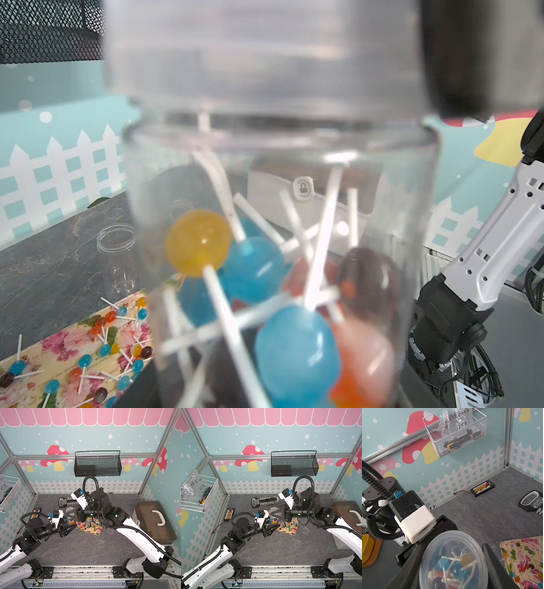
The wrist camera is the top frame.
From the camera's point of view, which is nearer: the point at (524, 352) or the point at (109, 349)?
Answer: The point at (109, 349) is nearer the lens.
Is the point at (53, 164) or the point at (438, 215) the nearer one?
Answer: It's the point at (53, 164).
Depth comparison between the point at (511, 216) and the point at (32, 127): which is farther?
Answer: The point at (32, 127) is the more distant one.
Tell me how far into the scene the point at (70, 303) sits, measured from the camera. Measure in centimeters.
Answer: It's about 44.4 cm away.
